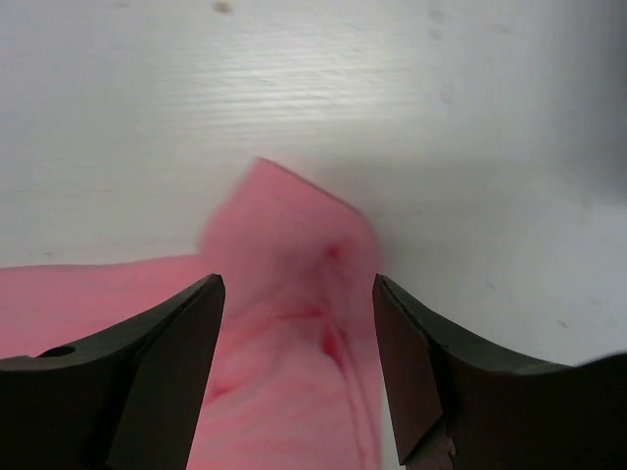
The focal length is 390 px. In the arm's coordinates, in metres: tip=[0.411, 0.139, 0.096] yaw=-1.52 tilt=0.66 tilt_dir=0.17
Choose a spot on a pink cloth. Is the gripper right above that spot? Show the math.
Pink cloth: pixel (292, 401)
Going straight down, the gripper lands at: (316, 236)
Error right in the picture ≈ -0.016 m
Error up in the picture ≈ -0.116 m
Picture right, in the arm's axes = (cos(yaw), sin(yaw)) = (cos(-1.52), sin(-1.52)) = (0.051, -0.999)
Picture up, in the arm's axes = (-sin(yaw), cos(yaw)) = (0.999, 0.051)
Move = error right × picture right + error up × picture up = -0.016 × (0.051, -0.999) + (-0.116) × (0.999, 0.051) = (-0.117, 0.010) m
Goal = tip + move = (0.411, 0.139) + (-0.117, 0.010) = (0.294, 0.149) m
Distance to move = √((-0.117)² + 0.010²) = 0.117 m
Lined up (within 0.02 m)? 0.117 ≥ 0.02, so no
